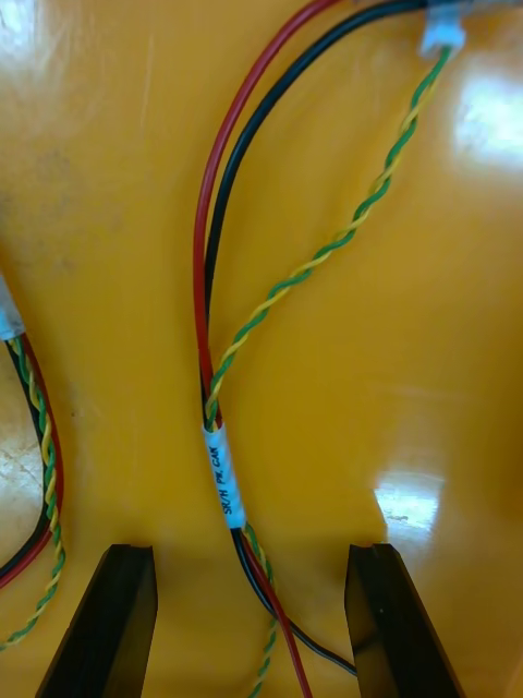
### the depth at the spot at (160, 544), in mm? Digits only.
101

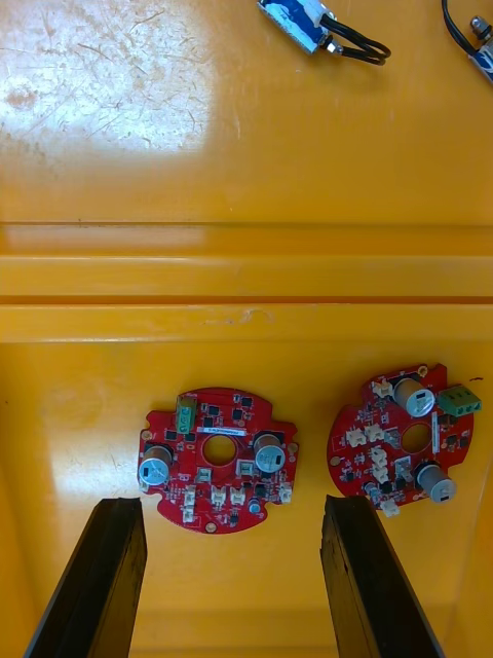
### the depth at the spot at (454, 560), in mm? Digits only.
274

